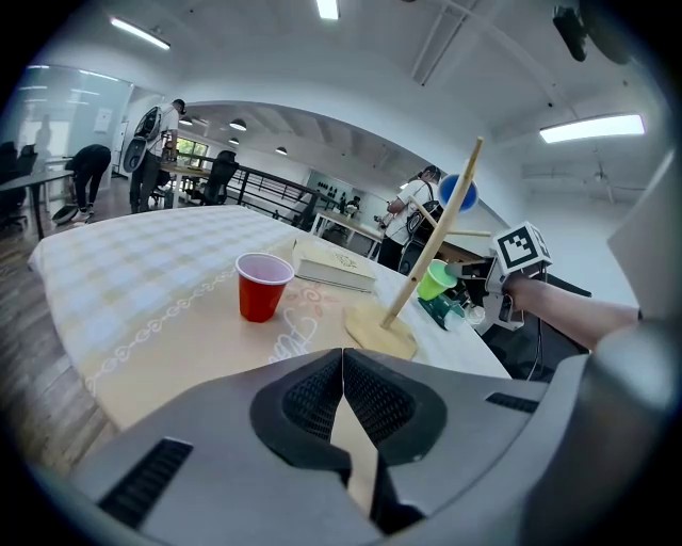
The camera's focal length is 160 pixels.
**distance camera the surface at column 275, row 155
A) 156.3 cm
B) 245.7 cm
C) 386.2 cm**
C

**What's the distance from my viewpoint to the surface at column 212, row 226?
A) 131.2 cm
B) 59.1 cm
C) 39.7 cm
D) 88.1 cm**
C

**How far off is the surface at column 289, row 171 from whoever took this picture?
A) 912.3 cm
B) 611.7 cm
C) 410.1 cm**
C

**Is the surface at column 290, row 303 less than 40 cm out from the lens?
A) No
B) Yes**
B

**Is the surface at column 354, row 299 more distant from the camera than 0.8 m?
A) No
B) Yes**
A

